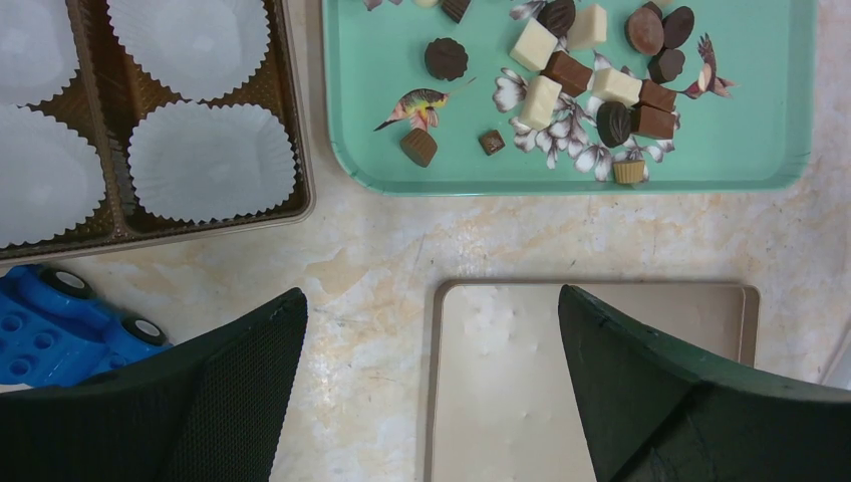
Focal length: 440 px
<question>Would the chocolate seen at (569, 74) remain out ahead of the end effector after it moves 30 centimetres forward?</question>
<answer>No.</answer>
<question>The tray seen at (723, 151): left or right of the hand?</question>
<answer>Right.</answer>
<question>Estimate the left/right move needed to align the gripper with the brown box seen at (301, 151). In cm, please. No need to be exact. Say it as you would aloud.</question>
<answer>Left seven centimetres.</answer>
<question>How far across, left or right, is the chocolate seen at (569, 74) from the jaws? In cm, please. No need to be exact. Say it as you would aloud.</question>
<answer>Right ten centimetres.</answer>
